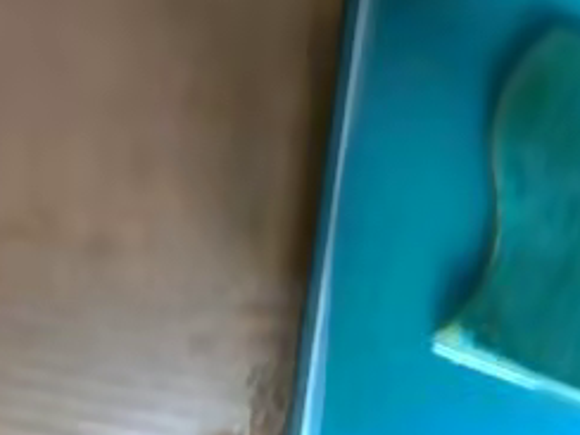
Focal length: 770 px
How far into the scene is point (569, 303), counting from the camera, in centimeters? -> 24.6 cm
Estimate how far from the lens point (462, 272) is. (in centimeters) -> 27.2 cm
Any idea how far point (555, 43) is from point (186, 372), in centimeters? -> 16.9 cm
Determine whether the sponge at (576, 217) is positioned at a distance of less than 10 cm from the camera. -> no
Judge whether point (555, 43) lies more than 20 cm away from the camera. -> yes
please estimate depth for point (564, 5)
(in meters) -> 0.280 m
